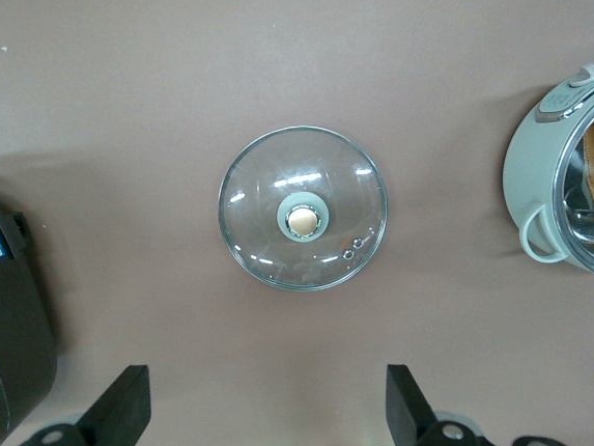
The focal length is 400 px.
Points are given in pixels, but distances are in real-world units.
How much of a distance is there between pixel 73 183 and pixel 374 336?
1.611ft

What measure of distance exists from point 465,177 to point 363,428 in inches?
16.55

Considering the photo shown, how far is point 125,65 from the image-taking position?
52.5 cm

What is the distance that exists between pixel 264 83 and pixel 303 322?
0.344 m

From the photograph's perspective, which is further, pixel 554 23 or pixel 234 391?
pixel 234 391

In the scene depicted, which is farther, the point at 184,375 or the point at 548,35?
the point at 184,375

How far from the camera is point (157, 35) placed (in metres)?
0.517

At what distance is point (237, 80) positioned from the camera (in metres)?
0.528

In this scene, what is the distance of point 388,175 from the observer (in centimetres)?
55.4

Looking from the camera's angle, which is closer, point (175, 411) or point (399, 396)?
point (399, 396)

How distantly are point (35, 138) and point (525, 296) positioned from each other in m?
0.731

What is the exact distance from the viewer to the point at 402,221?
0.567 m

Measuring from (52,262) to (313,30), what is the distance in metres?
0.497

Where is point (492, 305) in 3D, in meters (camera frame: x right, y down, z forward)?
(0.288, 0.121, 0.590)

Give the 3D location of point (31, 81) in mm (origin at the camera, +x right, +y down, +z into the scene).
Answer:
(-356, -190, 531)

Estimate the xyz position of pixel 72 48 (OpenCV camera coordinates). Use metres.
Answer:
(-0.296, -0.230, 0.521)

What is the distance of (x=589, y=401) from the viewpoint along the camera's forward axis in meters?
0.620

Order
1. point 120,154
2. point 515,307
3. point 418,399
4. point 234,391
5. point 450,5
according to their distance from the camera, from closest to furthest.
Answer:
1. point 418,399
2. point 450,5
3. point 120,154
4. point 515,307
5. point 234,391

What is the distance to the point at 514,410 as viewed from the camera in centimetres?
62.5

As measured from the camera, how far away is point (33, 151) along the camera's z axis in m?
0.553

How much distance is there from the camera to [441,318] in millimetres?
596

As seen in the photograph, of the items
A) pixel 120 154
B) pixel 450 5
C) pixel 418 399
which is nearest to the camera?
pixel 418 399

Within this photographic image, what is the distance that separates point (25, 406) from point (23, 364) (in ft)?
0.188
